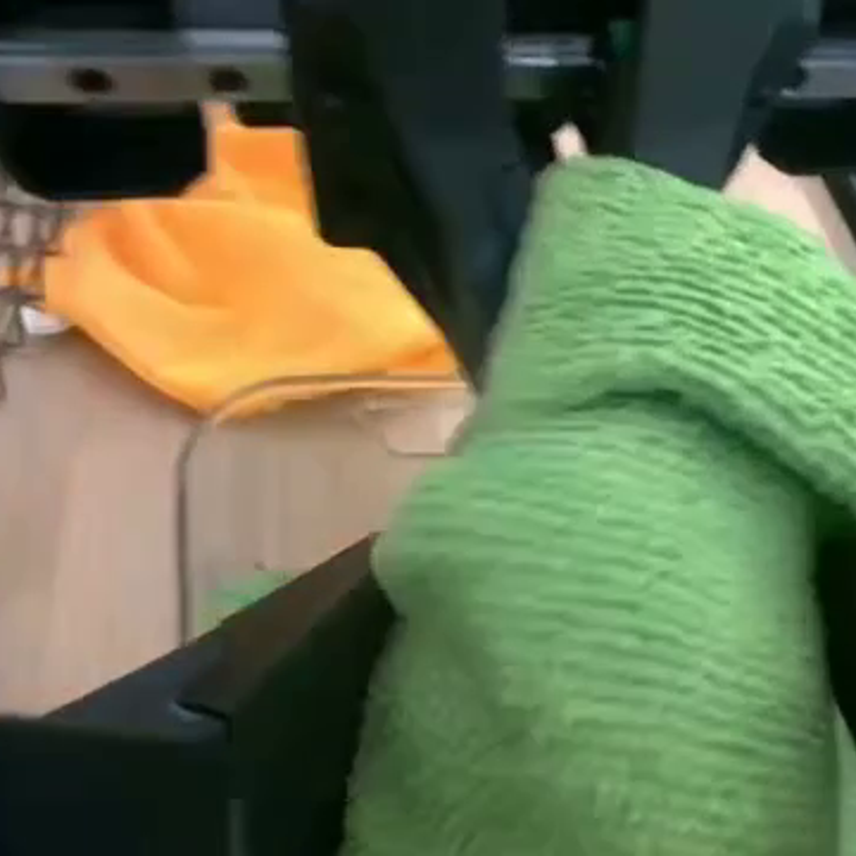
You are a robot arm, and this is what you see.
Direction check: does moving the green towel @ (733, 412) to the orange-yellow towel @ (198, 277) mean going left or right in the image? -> left
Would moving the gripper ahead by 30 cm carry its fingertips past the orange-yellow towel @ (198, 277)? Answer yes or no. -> yes
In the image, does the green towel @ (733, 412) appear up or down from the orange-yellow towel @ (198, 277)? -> down
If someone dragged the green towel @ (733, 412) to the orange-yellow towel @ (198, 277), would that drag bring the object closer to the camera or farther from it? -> farther
